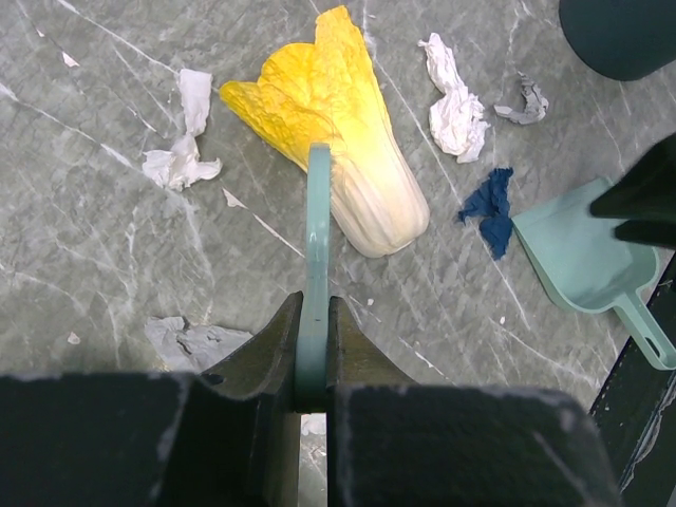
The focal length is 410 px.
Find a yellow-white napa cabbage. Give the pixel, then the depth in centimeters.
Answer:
[338, 137], 33.3 centimeters

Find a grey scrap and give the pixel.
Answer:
(196,340)

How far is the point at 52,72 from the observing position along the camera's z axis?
37.1 cm

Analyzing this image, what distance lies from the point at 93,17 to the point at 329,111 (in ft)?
0.851

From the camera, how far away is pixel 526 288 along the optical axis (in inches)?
17.21

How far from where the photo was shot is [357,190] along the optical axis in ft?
1.127

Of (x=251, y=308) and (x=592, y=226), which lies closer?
(x=251, y=308)

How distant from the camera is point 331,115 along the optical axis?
32.6 cm

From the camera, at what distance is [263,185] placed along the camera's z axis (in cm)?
39.6

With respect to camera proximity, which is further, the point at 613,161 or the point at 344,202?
the point at 613,161

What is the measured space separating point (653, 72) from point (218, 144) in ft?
1.828

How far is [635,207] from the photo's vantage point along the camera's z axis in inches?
12.44

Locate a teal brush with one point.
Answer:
(316, 232)

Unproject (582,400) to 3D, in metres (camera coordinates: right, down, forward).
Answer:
(0.258, 0.152, 0.429)

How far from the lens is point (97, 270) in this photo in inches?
13.86

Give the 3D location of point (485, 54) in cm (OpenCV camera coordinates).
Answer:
(17.3, -23.5, 47.8)

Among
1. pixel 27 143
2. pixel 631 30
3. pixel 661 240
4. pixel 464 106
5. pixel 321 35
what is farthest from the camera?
pixel 631 30

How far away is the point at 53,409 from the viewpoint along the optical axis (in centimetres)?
3.4

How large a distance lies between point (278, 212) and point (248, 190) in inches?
1.37

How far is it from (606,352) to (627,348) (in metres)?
0.029

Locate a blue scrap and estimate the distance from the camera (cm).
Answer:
(488,206), 43.5 cm
